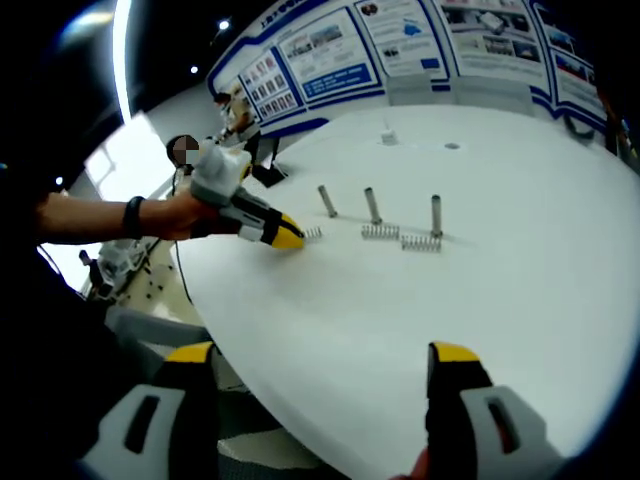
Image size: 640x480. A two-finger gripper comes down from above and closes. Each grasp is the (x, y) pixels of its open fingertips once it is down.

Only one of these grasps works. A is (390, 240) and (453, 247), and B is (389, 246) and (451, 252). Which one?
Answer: A

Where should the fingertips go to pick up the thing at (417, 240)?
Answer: [[392, 239], [451, 248]]

